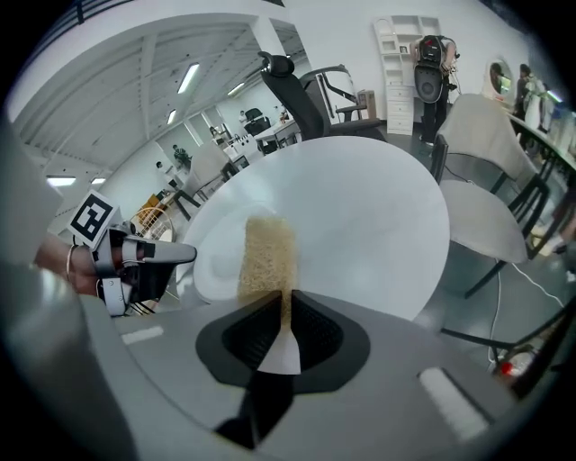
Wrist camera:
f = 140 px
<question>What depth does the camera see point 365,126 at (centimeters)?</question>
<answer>47.7 cm</answer>
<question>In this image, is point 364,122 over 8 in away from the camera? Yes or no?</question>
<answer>yes</answer>
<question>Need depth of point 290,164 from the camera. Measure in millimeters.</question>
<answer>308 mm</answer>
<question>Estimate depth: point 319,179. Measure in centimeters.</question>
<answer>23.0 cm</answer>
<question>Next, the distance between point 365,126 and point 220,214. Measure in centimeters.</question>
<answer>67.7 cm</answer>
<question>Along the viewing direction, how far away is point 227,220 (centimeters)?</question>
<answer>25.6 cm</answer>
